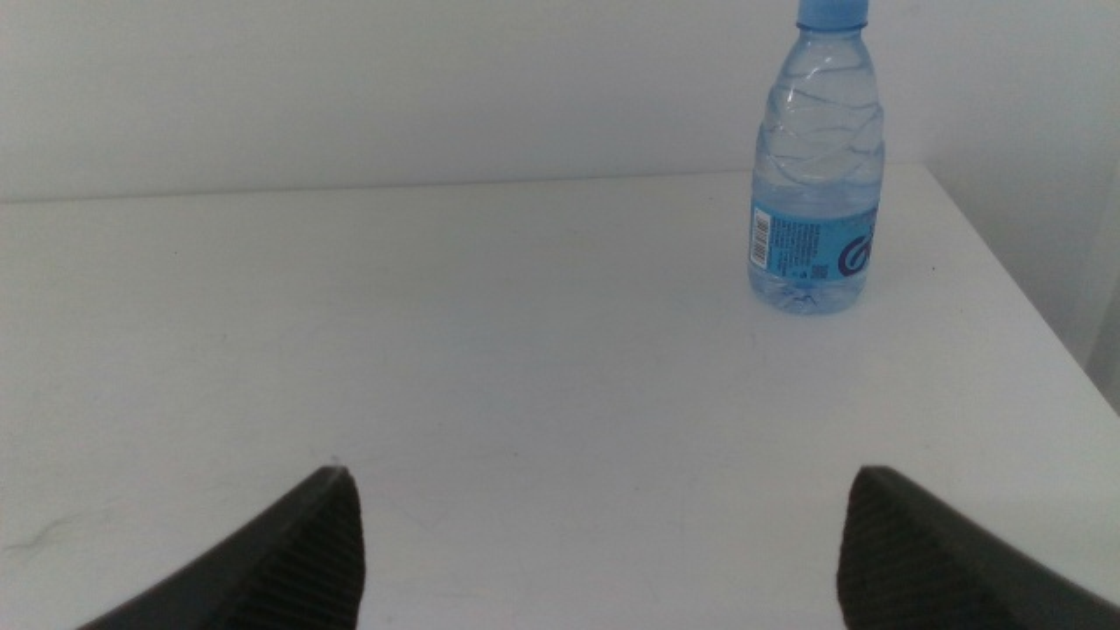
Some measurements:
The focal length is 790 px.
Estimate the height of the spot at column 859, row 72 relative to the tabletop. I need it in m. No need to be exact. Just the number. 0.13
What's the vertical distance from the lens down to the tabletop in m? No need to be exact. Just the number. 0.24
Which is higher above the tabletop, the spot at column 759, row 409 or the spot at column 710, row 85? spot at column 710, row 85
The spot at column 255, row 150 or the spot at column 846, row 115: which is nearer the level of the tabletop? spot at column 255, row 150
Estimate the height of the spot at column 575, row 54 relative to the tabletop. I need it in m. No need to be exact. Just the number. 0.10
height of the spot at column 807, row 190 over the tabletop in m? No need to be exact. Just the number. 0.07
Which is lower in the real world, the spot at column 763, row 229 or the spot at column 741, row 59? spot at column 763, row 229
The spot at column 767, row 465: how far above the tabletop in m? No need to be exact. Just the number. 0.00
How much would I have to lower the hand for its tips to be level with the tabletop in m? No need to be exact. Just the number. 0.15
